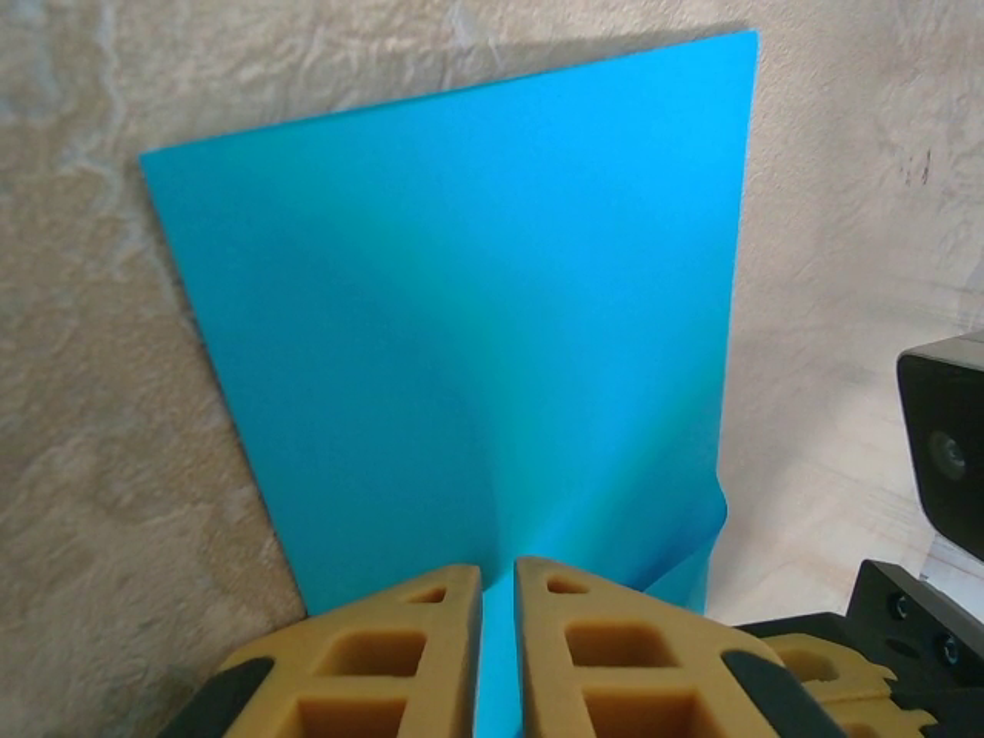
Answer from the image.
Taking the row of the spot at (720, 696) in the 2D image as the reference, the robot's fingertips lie above it.
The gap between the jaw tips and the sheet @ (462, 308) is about 46 millimeters.
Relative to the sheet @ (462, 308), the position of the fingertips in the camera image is lower.
